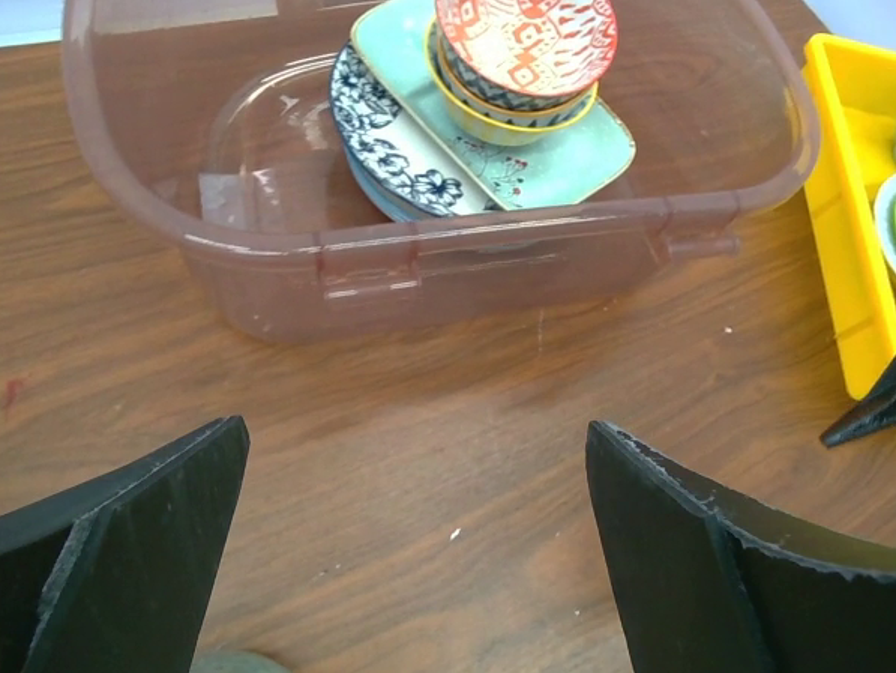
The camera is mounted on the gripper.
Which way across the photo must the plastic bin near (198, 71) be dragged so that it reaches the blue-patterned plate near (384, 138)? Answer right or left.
right
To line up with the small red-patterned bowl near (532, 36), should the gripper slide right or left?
right
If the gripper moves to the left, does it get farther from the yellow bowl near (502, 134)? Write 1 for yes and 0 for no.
1
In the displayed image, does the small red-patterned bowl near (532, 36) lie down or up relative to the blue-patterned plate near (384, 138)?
up
